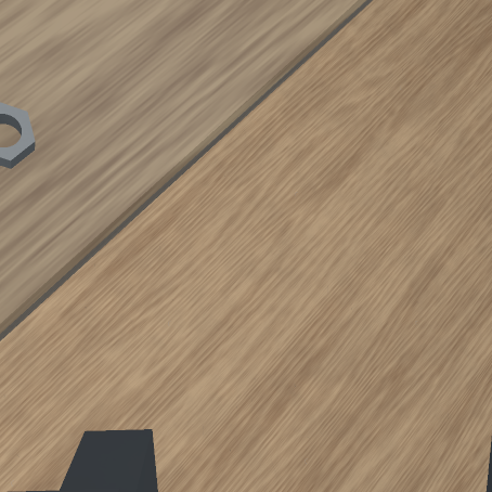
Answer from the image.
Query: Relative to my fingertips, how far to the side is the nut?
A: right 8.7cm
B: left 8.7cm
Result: B: left 8.7cm
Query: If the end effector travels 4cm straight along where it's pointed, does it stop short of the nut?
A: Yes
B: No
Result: A: Yes
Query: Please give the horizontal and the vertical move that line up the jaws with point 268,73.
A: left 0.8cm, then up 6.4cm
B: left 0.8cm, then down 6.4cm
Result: A: left 0.8cm, then up 6.4cm
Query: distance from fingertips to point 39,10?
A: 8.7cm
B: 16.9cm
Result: B: 16.9cm
